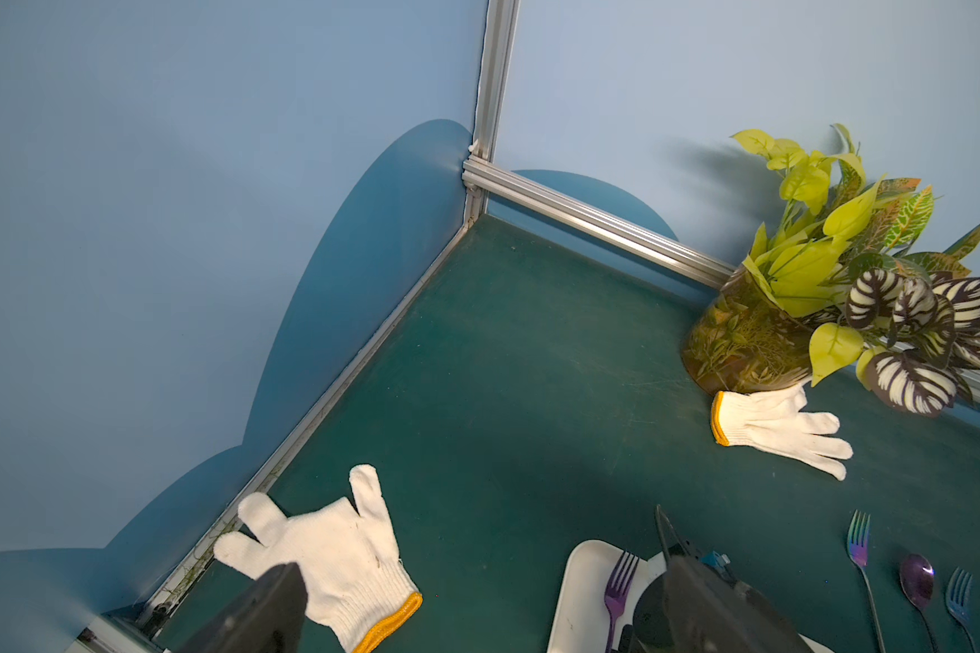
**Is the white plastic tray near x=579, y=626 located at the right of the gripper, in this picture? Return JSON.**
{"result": true}

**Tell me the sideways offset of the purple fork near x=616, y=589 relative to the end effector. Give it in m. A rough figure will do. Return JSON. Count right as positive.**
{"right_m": 0.13}

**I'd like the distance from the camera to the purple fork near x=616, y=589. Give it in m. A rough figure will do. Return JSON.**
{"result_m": 0.38}

